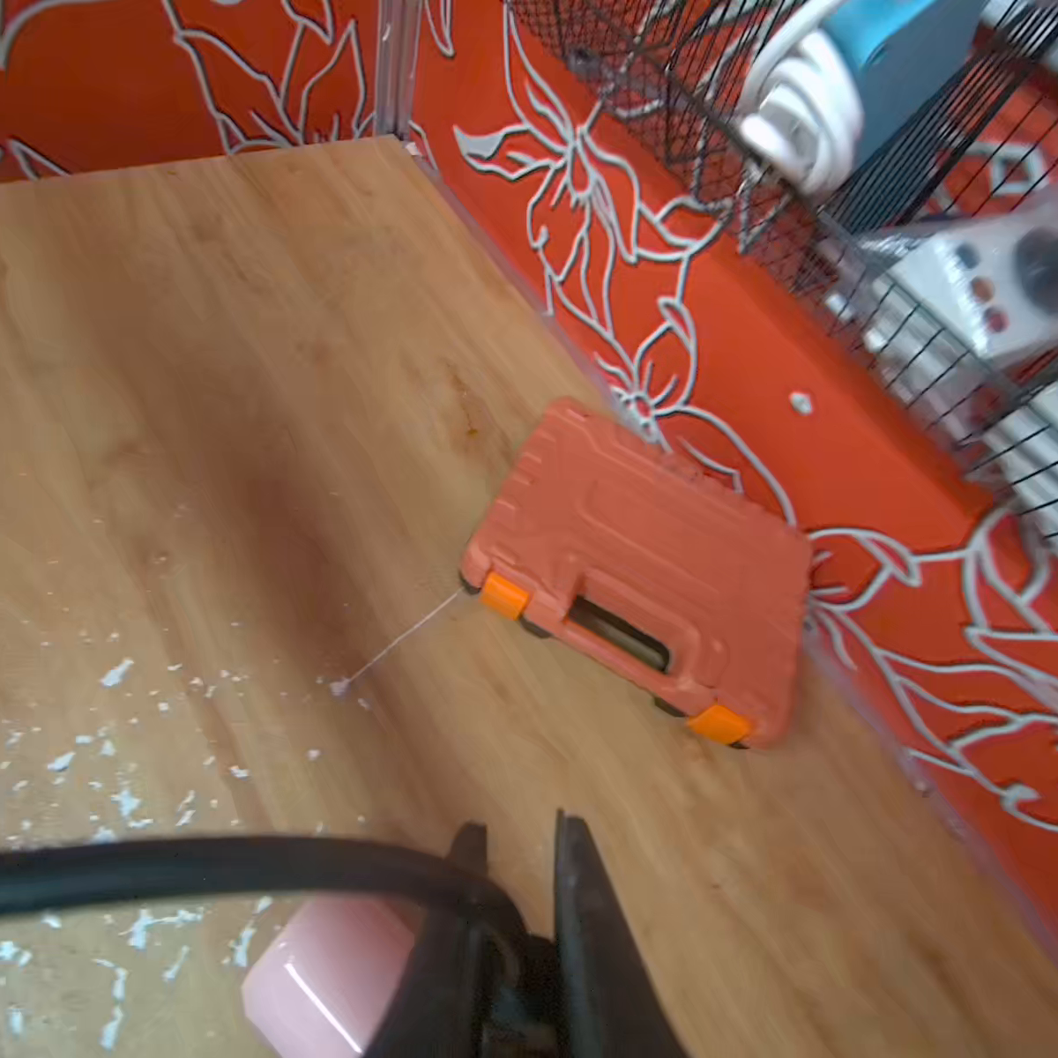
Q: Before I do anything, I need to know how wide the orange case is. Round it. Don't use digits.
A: twenty-six centimetres
